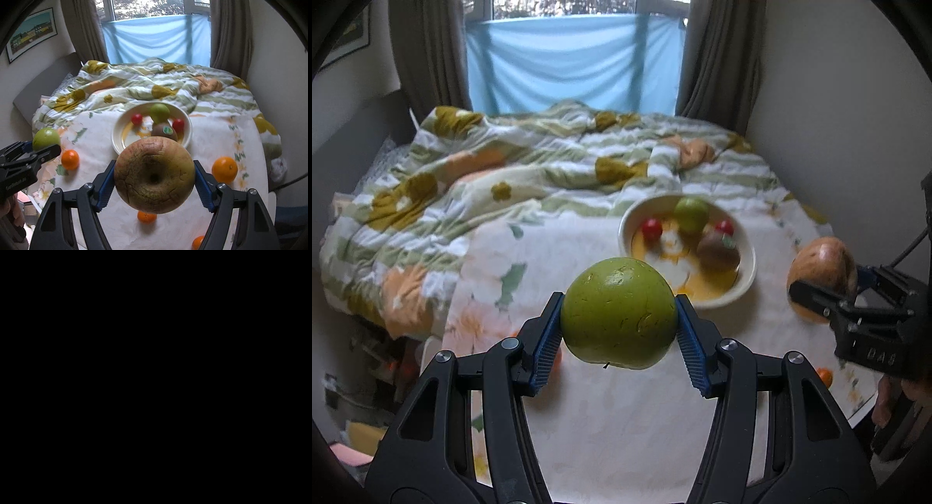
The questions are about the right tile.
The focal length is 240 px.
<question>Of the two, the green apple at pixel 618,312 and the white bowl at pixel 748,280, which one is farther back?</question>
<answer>The white bowl</answer>
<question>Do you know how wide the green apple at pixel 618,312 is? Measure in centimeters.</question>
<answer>About 4.9cm</answer>
